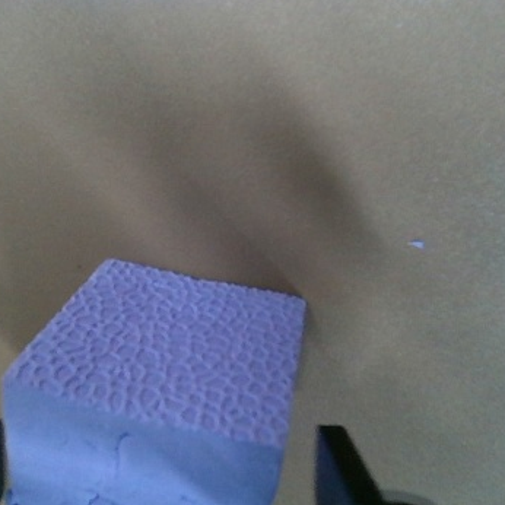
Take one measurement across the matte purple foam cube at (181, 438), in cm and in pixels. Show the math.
Actual size ≈ 5.9 cm
Edges: (4, 406), (281, 456)
Size in the image = √((281 − 4)² + (456 − 406)²) = 281 px
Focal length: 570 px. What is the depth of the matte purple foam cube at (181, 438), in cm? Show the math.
Distance from the camera = focal length × actual size / size in the image = 570 × 5.9 / 281 = 12.0 cm
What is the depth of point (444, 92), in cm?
12.8
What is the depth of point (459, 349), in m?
0.153
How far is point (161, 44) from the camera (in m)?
0.139
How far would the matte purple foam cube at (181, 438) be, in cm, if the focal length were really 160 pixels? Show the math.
Distance from the camera = focal length × actual size / size in the image = 160 × 5.9 / 281 = 3.4 cm
